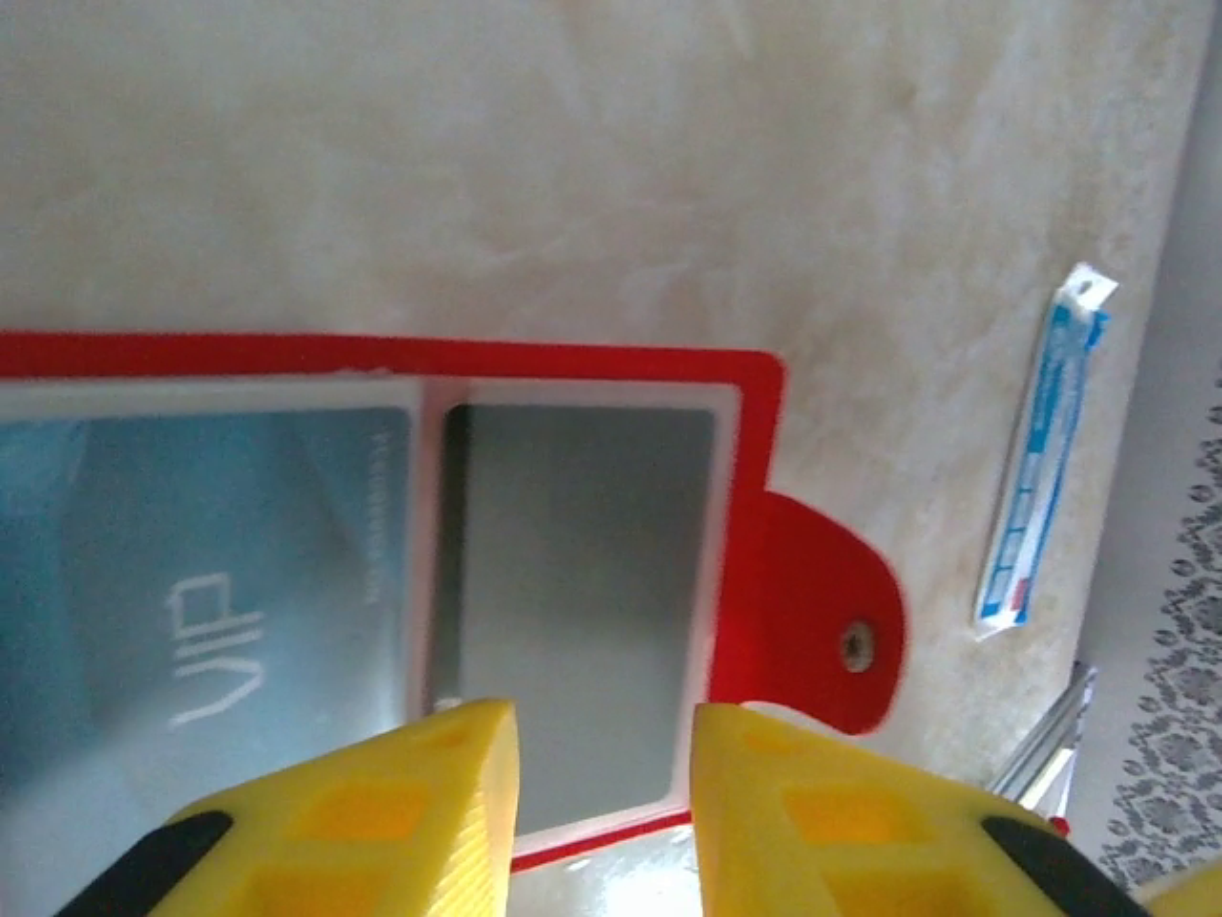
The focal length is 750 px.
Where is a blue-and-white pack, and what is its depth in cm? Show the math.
Position in the image: (1075, 319)
Edges: (991, 632), (1091, 267)
Apparent size = sqrt((1091 - 991)^2 + (632 - 267)^2) = 378 px
True size ≈ 19.1 cm
Distance from the camera = focal length * true size / apparent size = 750 * 19.1 / 378 = 37.9 cm
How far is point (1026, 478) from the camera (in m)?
0.369
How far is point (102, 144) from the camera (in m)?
0.092
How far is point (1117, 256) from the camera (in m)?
0.420
